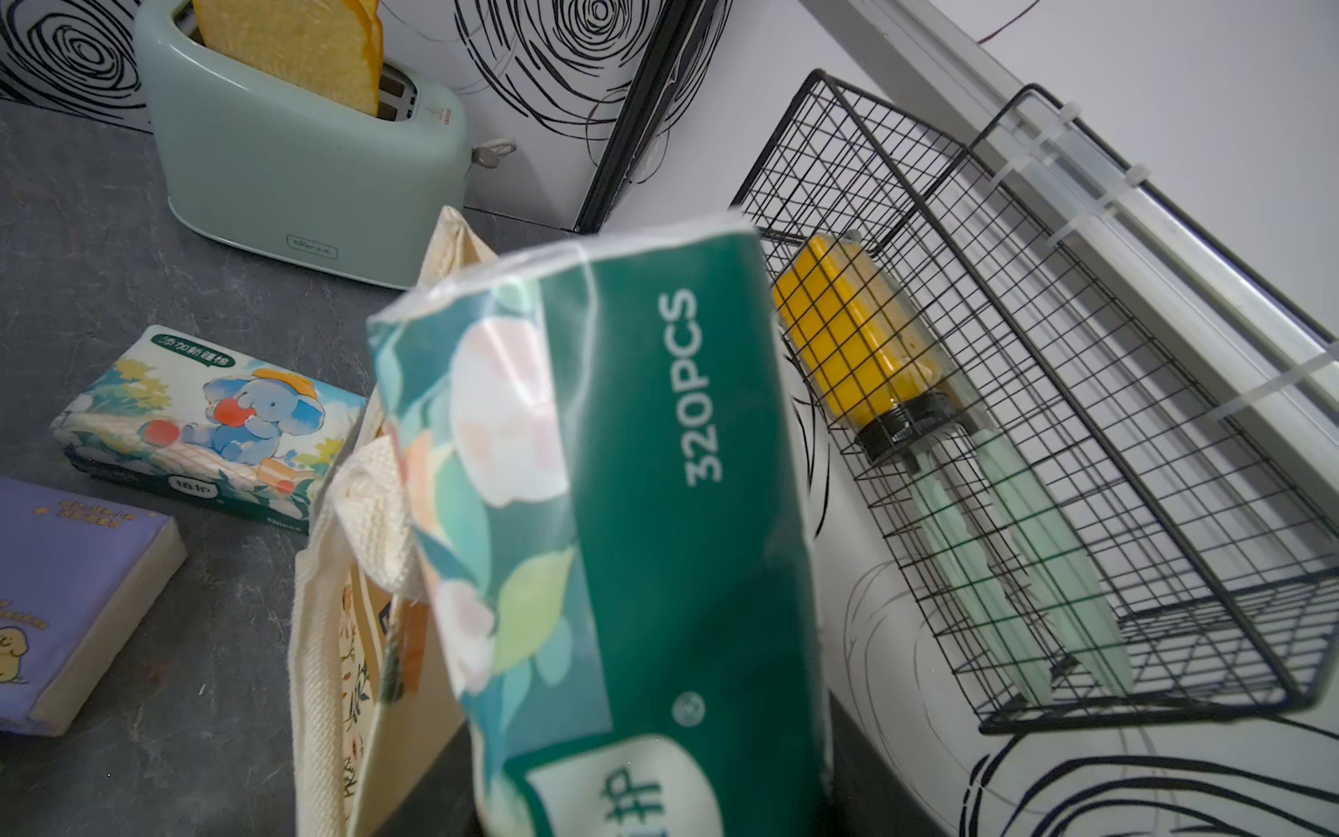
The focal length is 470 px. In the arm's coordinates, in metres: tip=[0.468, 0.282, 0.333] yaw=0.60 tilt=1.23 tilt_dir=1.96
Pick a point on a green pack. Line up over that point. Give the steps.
Green pack: pixel (579, 376)
Going straight down, the gripper lands at: (410, 792)
Gap right in the image ≈ -0.041 m (as if seen from straight overhead; perspective puts the point's pixel right of the landing spot)
Gap up in the image ≈ 0.017 m
Image right, in the arm's axes = (cos(yaw), sin(yaw)) = (cos(0.60), sin(0.60)) = (0.825, 0.565)
Image up, in the arm's axes = (-sin(yaw), cos(yaw)) = (-0.565, 0.825)
Move = gap right × image right + gap up × image up = -0.041 × (0.825, 0.565) + 0.017 × (-0.565, 0.825) = (-0.043, -0.009) m
Target = tip + move = (0.468, 0.282) + (-0.043, -0.009) = (0.425, 0.273) m
Distance to move = √((-0.043)² + (-0.009)²) = 0.044 m
Lined up already (within 0.02 m)? 0.044 ≥ 0.02, so no
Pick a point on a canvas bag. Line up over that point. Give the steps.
Canvas bag: pixel (379, 751)
Going straight down, the gripper lands at: (410, 792)
Gap right in the image ≈ -0.043 m
Gap up in the image ≈ -0.007 m (as if seen from straight overhead; perspective puts the point's pixel above the landing spot)
Image right, in the arm's axes = (cos(yaw), sin(yaw)) = (cos(0.60), sin(0.60)) = (0.825, 0.565)
Image up, in the arm's axes = (-sin(yaw), cos(yaw)) = (-0.565, 0.825)
Move = gap right × image right + gap up × image up = -0.043 × (0.825, 0.565) + (-0.007) × (-0.565, 0.825) = (-0.032, -0.030) m
Target = tip + move = (0.468, 0.282) + (-0.032, -0.030) = (0.436, 0.252) m
Distance to move = √((-0.032)² + (-0.030)²) = 0.044 m
Lined up already (within 0.02 m)? 0.044 ≥ 0.02, so no
